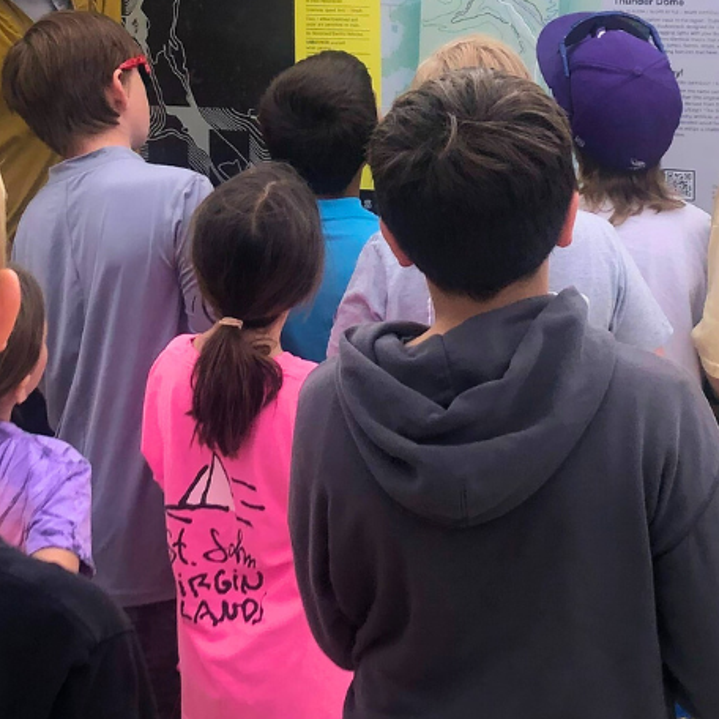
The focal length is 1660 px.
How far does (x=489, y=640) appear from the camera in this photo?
5.67 ft

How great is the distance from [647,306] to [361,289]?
436 mm

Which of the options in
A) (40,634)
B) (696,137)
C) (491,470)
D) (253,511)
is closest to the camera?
(40,634)

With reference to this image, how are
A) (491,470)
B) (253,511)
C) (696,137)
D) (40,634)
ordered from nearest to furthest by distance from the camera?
(40,634) < (491,470) < (253,511) < (696,137)

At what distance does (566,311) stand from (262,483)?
0.76 metres

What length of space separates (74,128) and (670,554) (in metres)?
1.42

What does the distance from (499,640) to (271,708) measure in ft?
2.51

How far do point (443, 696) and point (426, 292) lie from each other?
0.83 meters

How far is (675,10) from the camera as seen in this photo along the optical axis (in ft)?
10.7

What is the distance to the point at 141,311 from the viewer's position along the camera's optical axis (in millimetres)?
2661

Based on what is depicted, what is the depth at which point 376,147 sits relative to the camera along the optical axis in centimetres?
179

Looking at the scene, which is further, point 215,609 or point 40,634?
point 215,609

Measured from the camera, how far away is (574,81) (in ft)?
8.36

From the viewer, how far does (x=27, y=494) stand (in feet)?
6.81

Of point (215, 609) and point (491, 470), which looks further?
point (215, 609)

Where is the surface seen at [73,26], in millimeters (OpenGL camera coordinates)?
(-472, 550, -2738)

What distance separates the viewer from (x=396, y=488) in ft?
5.52

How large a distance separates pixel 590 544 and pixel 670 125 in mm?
1039

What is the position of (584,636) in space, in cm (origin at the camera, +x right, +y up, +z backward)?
(23, -28, -172)

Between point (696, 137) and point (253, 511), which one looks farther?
point (696, 137)

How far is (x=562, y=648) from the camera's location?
5.65 feet

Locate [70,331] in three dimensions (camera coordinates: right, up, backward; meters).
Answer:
(-0.46, 0.05, -2.71)

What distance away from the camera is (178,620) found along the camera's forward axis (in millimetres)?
2618
